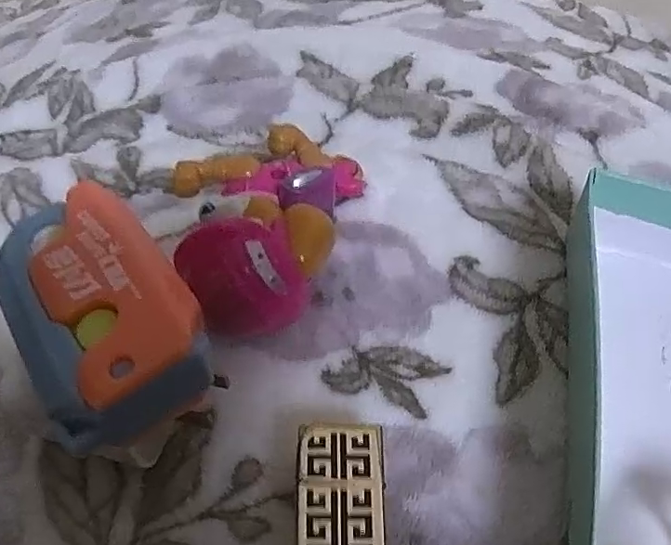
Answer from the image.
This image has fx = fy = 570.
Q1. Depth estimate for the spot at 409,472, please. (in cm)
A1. 13.8 centimetres

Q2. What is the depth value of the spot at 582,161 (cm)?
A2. 21.6 centimetres

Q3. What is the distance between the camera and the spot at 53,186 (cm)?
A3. 21.8 centimetres

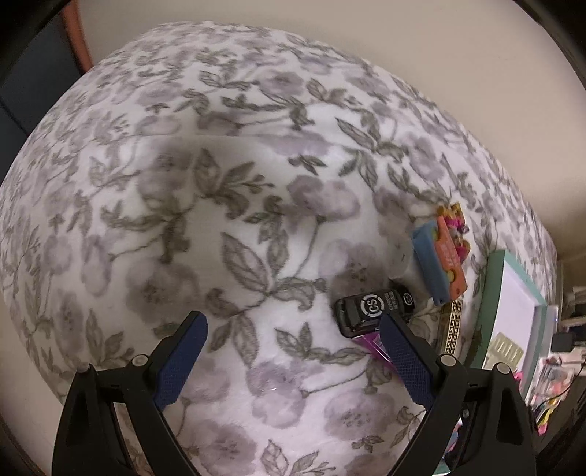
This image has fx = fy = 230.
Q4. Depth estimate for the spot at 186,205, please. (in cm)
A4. 18.1 centimetres

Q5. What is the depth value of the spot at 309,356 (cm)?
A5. 16.7 centimetres

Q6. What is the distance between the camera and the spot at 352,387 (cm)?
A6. 16.5 centimetres

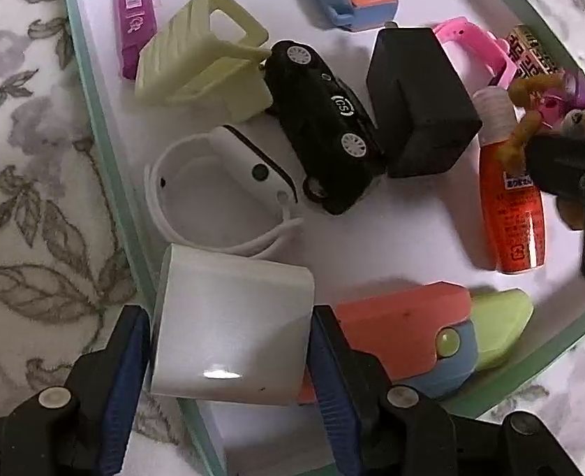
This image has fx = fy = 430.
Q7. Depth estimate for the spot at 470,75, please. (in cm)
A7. 20.0 centimetres

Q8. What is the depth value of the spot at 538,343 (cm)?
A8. 16.0 centimetres

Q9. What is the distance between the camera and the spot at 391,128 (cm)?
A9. 16.4 centimetres

